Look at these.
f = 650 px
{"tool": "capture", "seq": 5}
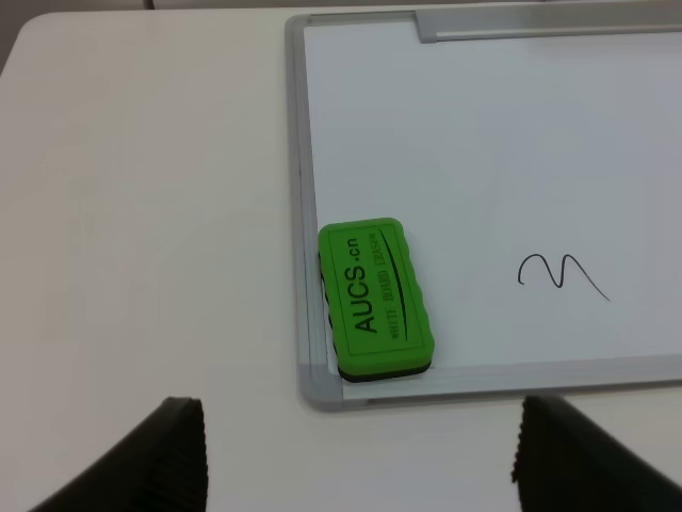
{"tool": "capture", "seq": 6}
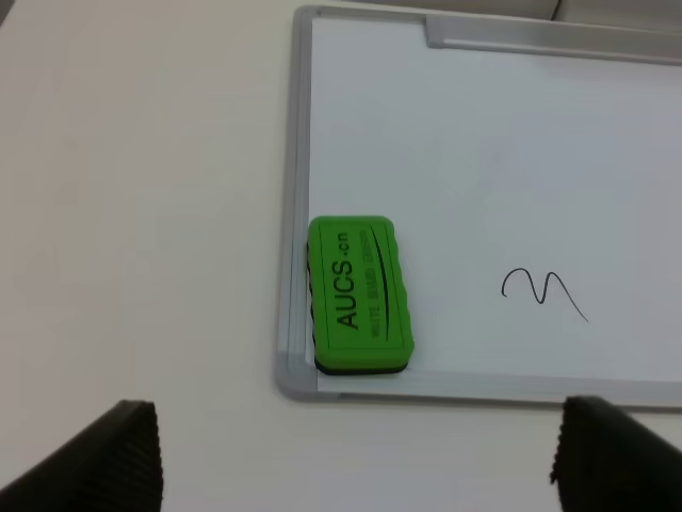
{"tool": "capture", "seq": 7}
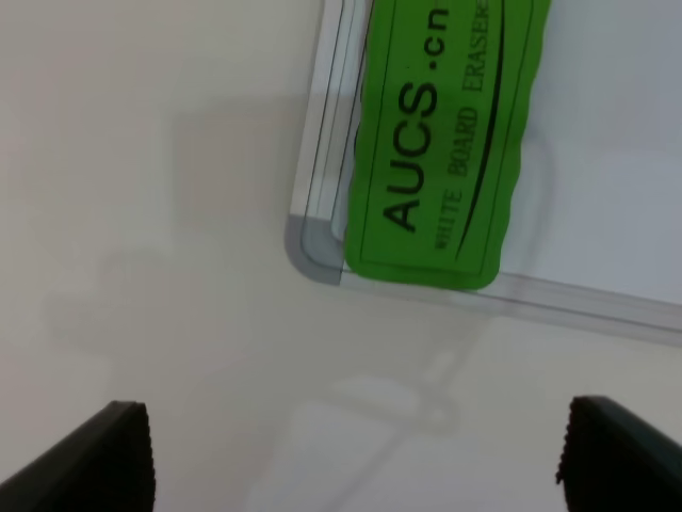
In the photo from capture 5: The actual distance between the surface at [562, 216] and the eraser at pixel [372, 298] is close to 16.6 cm.
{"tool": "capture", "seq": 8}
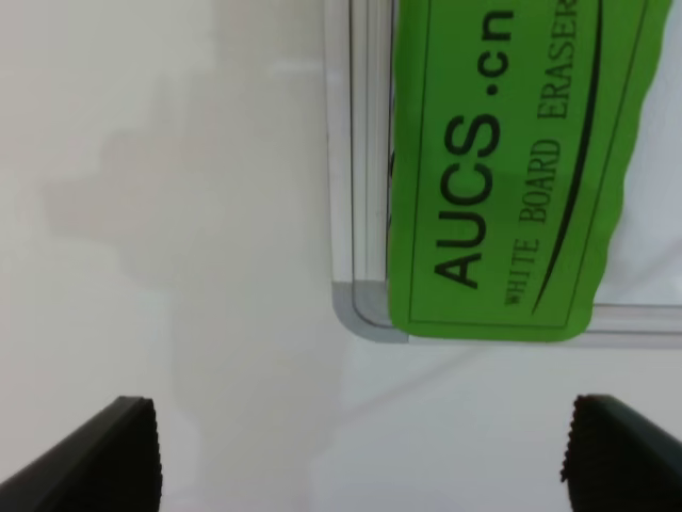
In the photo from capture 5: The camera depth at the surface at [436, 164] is 50.1 cm.
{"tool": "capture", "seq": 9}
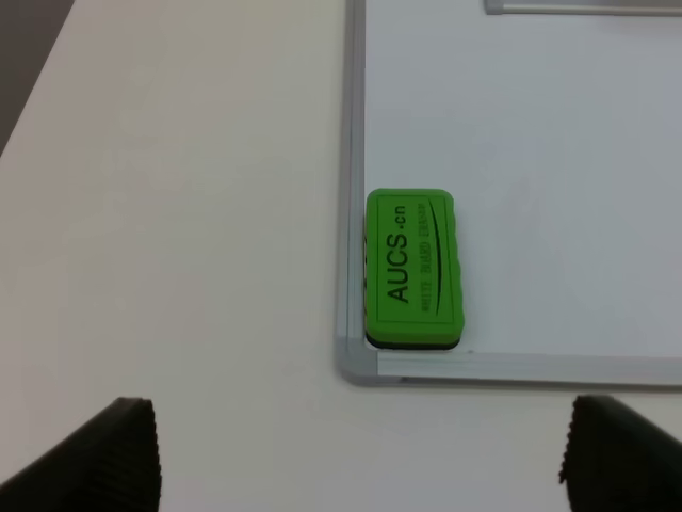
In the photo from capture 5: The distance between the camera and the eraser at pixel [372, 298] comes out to 40.3 cm.
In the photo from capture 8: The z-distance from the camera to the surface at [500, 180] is 17.2 cm.
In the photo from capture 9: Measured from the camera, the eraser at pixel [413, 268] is 39.7 cm away.
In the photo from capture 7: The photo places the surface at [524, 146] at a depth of 25.5 cm.
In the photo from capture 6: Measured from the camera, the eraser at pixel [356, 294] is 40.2 cm away.
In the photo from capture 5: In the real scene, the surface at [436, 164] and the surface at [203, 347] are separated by 22.5 cm, point to point.
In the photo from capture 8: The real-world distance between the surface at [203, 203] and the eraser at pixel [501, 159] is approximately 9.7 cm.
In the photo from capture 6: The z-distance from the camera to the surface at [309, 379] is 38.9 cm.
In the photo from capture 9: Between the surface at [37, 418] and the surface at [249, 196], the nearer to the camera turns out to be the surface at [37, 418].
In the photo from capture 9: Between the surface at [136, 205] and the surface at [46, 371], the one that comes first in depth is the surface at [46, 371].
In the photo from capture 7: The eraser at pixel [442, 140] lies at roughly 23.2 cm from the camera.
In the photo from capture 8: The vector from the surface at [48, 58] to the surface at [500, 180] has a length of 13.2 cm.
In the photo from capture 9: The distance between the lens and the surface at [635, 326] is 40.3 cm.
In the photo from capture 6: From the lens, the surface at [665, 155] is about 53.6 cm away.
